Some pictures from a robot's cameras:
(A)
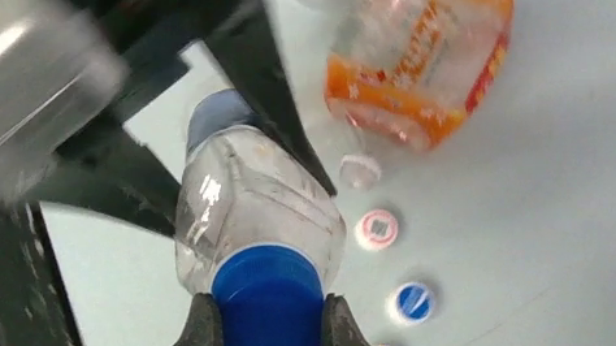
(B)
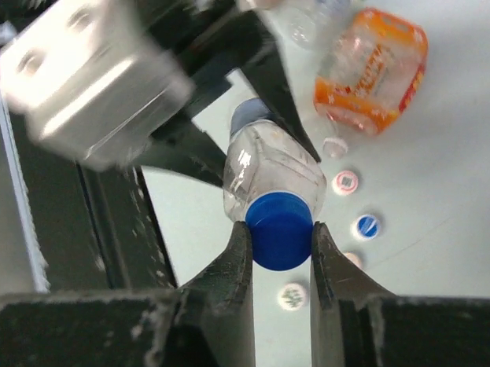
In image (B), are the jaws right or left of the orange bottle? left
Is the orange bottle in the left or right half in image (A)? right
